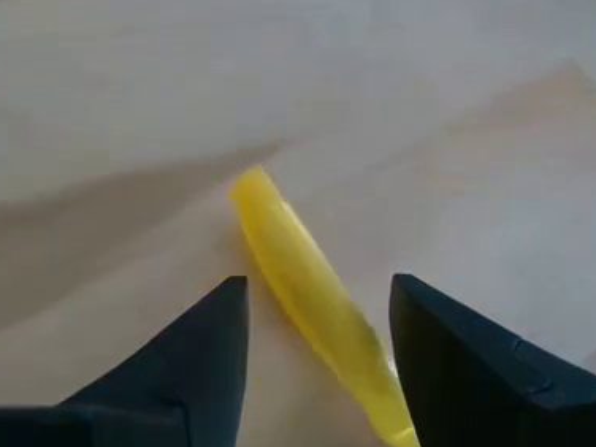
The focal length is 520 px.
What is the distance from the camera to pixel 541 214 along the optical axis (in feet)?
0.53

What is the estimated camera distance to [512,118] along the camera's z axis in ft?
0.58

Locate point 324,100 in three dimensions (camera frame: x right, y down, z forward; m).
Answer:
(0.008, -0.037, 0.153)

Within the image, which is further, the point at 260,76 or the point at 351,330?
the point at 260,76

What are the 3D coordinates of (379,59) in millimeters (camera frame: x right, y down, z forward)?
(27, -54, 168)

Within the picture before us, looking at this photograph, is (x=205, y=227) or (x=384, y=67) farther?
(x=384, y=67)

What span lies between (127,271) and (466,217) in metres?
0.10

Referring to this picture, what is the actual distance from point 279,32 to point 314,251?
7.8cm

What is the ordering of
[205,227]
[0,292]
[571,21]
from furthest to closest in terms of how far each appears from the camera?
[571,21] > [205,227] > [0,292]

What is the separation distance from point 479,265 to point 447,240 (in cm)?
1.1

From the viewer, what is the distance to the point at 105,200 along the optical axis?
11.8cm

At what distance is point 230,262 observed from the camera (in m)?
0.12

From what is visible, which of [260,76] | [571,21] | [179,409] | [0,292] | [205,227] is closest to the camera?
[179,409]

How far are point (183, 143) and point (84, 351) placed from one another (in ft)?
0.18

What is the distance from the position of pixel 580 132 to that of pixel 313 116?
0.10 metres

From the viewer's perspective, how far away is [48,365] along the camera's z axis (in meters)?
0.10

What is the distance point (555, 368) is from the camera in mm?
67

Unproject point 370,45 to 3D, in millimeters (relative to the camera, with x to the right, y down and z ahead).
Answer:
(24, -59, 169)

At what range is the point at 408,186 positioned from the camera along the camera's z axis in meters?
0.15

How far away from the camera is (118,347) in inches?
4.18

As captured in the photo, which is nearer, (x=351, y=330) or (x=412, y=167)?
(x=351, y=330)

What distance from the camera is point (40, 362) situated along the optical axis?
0.10 m

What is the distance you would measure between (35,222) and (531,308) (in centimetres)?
12.9
